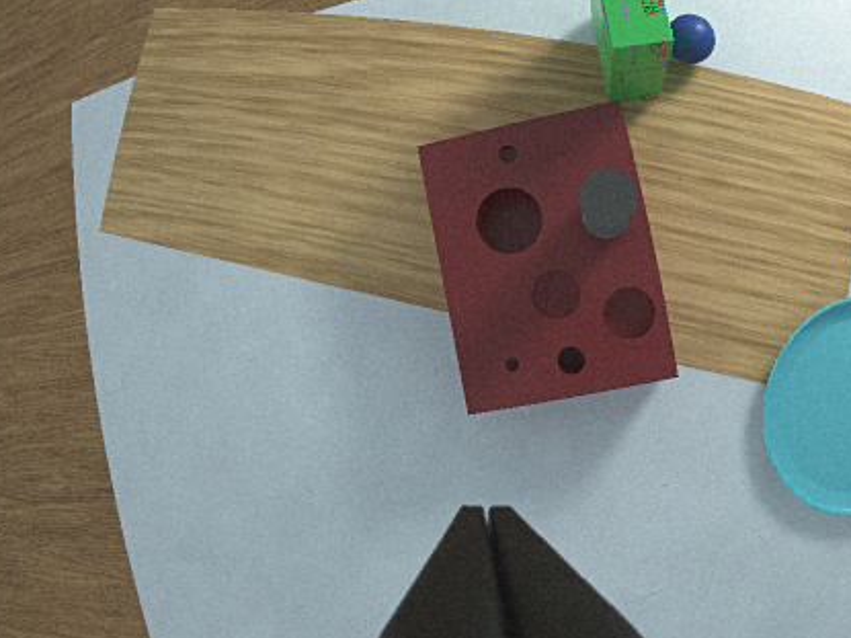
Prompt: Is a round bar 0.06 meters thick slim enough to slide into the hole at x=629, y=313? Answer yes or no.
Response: no

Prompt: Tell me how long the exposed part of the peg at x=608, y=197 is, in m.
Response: 0.07

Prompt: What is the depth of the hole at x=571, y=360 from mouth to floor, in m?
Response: 0.03

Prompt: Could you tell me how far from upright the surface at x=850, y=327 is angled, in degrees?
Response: 88

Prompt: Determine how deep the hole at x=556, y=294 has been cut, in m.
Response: 0.01

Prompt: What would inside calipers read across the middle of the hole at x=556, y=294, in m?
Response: 0.03

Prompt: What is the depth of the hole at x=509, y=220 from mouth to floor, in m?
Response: 0.03

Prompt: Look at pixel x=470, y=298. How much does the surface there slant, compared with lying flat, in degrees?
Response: 0

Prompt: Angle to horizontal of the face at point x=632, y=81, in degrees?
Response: 90

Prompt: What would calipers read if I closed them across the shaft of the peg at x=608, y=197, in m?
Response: 0.03

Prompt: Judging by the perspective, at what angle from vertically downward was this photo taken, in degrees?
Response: 14

